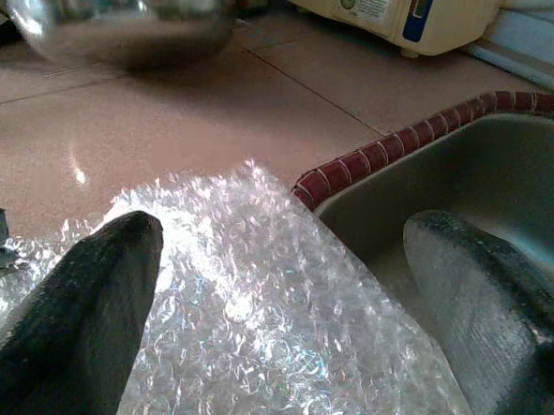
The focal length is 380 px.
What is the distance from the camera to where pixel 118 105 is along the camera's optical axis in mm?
288

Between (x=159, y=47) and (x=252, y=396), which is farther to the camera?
(x=159, y=47)

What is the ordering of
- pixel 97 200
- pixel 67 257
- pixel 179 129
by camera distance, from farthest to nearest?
pixel 179 129 > pixel 97 200 > pixel 67 257

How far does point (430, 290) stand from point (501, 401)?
0.028 metres

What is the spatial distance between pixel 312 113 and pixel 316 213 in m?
0.097

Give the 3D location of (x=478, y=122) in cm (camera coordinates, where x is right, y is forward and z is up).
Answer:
(17.8, 33.4, 7.6)

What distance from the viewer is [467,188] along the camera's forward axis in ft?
1.233

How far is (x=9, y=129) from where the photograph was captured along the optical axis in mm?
256

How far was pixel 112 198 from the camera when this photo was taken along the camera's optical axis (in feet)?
0.708

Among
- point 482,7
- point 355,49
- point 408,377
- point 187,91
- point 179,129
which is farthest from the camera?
point 355,49

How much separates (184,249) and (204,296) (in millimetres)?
24

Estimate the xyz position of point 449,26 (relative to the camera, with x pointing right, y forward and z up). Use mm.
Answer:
(151, 330, 159)

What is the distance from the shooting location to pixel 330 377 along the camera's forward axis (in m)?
0.118

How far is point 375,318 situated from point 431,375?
2.4 centimetres

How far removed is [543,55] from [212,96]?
36.0 cm

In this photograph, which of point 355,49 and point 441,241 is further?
point 355,49

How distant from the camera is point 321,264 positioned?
0.483 feet

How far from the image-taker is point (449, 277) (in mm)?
80

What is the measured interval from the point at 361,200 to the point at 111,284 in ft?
0.740

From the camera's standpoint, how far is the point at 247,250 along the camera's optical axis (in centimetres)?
15.2

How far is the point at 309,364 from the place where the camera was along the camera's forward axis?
122 mm

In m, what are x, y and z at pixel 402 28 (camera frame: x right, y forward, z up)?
(0.115, 0.344, 0.164)

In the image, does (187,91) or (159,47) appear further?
(187,91)
